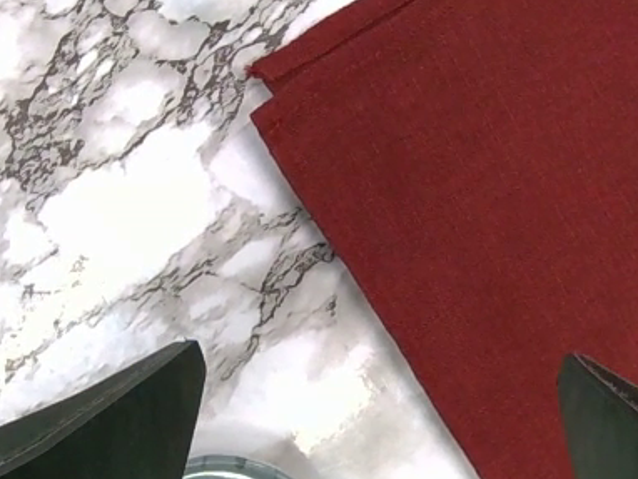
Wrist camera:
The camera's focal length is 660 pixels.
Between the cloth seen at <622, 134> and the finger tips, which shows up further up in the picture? The cloth seen at <622, 134>.
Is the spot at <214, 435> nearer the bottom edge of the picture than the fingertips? Yes.
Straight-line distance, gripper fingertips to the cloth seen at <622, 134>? Approx. 0.167 meters.
